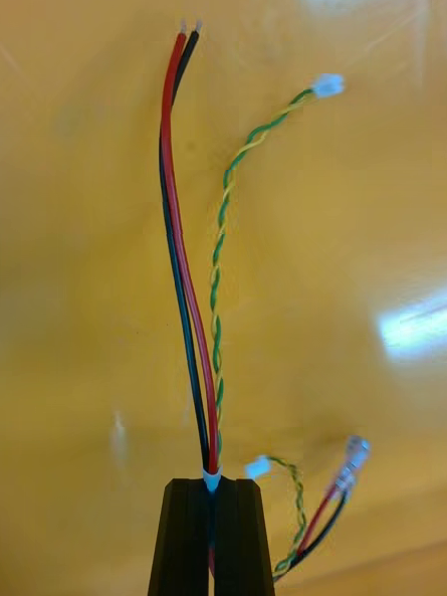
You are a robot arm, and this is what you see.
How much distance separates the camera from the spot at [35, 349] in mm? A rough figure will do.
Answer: about 123 mm
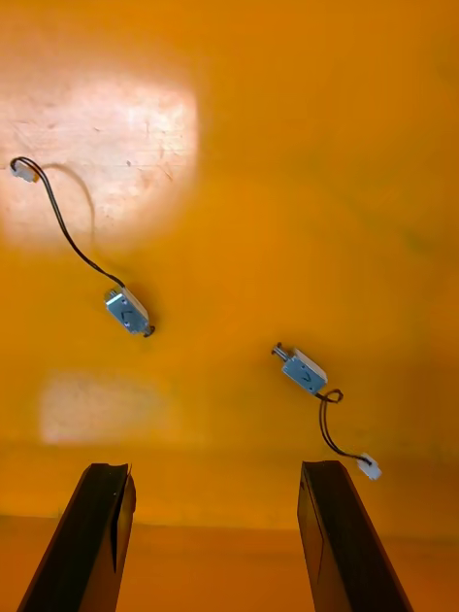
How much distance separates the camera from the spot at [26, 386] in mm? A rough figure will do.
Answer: about 200 mm
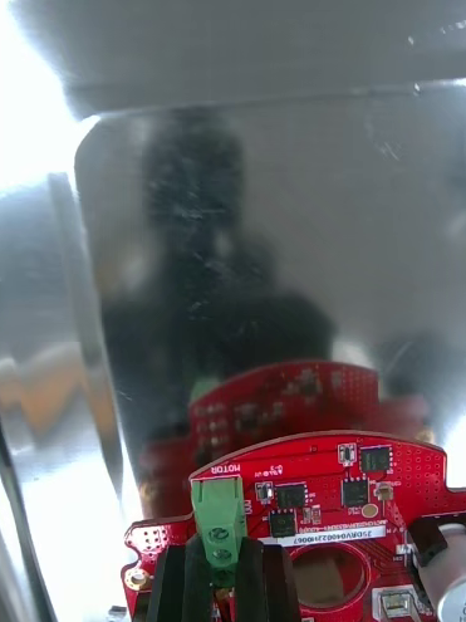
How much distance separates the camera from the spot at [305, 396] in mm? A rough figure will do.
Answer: about 119 mm
